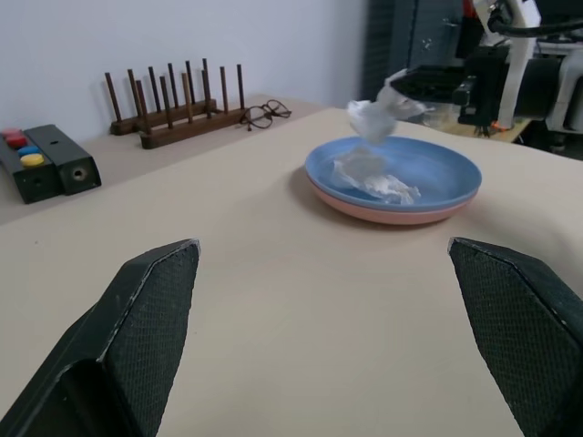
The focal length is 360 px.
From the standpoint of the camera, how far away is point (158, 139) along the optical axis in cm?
54.8

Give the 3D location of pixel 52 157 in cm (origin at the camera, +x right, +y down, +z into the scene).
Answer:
(-27.7, -7.5, 41.7)

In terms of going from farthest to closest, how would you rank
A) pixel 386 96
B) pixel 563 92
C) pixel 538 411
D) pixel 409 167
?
pixel 409 167
pixel 386 96
pixel 563 92
pixel 538 411

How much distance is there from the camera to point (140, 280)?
70 millimetres

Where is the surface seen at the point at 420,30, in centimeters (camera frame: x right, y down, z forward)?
(36.0, -52.5, 97.0)

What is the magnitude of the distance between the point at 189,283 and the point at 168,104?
1.711 ft

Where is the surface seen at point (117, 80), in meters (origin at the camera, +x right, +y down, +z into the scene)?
(-0.282, -0.233, 0.587)

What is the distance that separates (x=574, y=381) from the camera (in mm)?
57

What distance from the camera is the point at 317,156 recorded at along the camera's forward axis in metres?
0.43

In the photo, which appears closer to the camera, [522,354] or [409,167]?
[522,354]

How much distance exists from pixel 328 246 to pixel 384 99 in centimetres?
15.4

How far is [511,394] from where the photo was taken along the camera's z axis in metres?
0.07

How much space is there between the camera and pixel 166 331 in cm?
7.8

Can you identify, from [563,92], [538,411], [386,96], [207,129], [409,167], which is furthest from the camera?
[207,129]

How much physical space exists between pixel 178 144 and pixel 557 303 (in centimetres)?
56.2

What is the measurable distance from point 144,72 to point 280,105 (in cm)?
26.5

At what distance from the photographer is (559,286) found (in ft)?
0.22

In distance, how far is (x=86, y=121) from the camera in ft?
1.88

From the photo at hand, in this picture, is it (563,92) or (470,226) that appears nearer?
(563,92)

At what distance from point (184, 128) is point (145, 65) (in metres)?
0.15

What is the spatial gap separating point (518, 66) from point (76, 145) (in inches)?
18.85

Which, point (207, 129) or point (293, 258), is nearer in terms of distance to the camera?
point (293, 258)

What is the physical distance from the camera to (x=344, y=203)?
1.129ft
